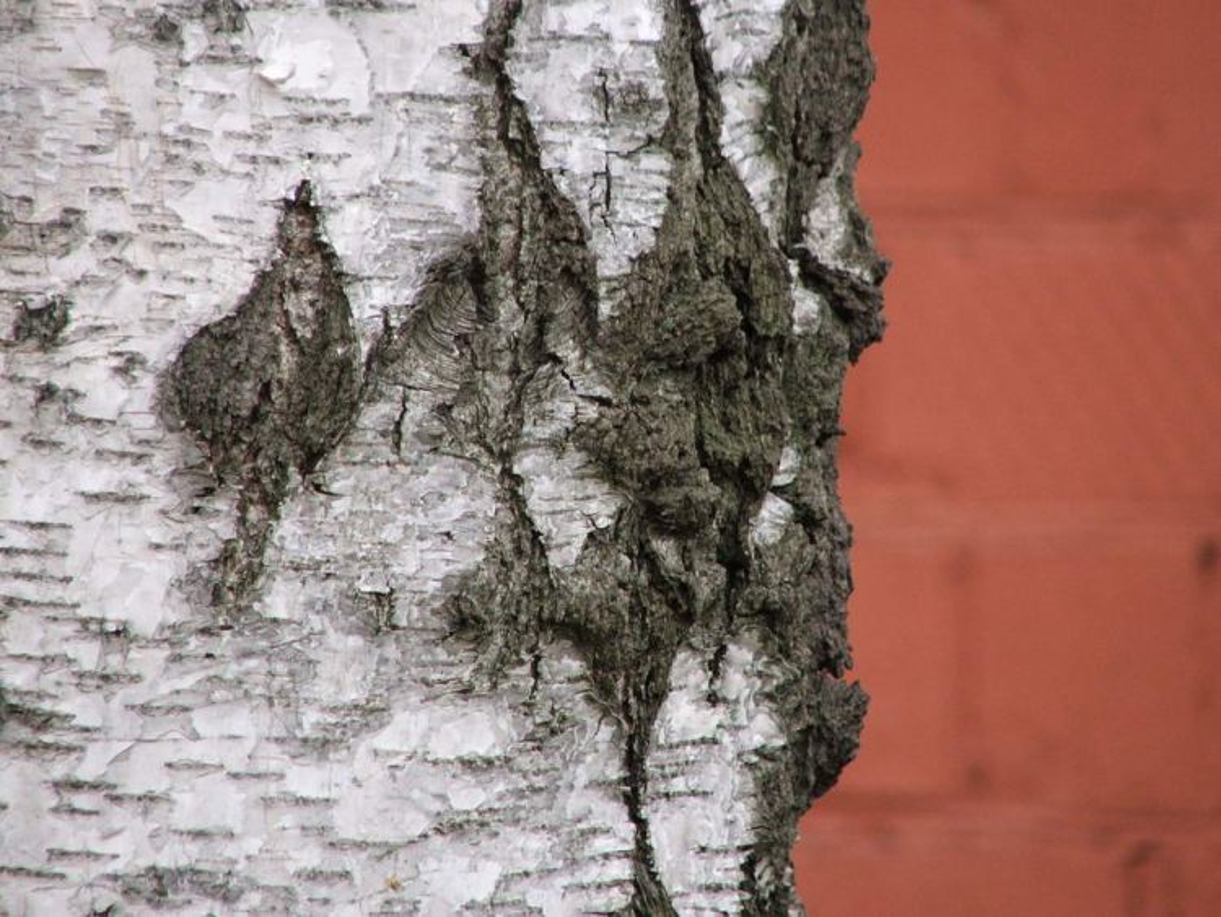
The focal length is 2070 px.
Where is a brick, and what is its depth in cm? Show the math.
Location: (904, 673)
Edge pixels: (904, 539), (910, 794)
Apparent size = √((910 − 904)² + (794 − 539)²) = 255 px
True size ≈ 6.8 cm
Distance = focal length × true size / apparent size = 2070 × 6.8 / 255 = 55.2 cm
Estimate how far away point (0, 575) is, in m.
0.265
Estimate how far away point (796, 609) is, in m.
0.290
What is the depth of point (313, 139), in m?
0.264
